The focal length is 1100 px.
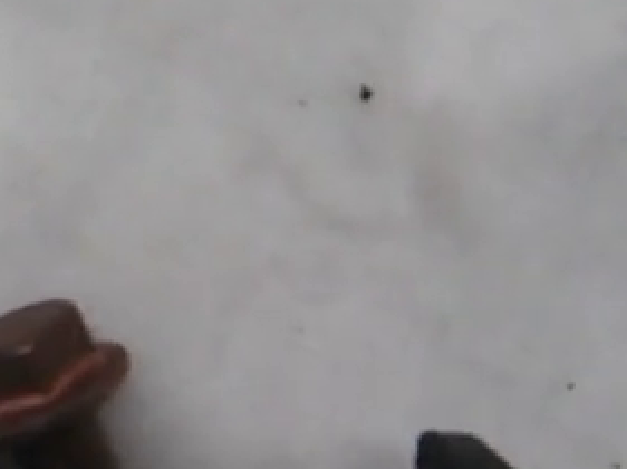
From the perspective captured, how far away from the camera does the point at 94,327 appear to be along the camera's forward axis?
0.419 feet

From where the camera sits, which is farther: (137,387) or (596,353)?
(596,353)

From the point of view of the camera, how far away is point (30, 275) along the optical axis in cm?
12.5

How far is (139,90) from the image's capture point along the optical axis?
5.11 inches

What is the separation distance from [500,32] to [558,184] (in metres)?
0.022

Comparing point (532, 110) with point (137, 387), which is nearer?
point (137, 387)

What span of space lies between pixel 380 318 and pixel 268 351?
0.016m

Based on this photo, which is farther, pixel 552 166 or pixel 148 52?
pixel 552 166

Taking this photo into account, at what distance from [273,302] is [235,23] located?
3.5 centimetres

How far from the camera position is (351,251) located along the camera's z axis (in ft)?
0.465

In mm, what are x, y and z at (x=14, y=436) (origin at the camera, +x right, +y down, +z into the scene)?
(-31, 21, 113)

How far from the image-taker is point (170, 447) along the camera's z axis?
0.132 meters

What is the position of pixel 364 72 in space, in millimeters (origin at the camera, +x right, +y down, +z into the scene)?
(6, -21, 142)

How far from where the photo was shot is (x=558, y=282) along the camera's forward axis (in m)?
0.155

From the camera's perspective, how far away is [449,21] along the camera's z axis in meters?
0.147

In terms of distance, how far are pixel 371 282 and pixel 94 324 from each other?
1.44 inches

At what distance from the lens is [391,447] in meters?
0.145

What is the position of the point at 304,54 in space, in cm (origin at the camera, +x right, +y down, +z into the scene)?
(-0.1, -2.3, 13.9)

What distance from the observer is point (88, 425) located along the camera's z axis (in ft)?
0.400
